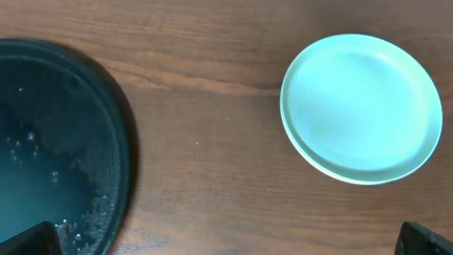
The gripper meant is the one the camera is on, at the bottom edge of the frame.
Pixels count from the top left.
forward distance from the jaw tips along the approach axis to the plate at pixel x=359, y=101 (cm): 32.1
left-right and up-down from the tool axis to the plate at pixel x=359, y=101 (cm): 16.5 right; 7.3 down
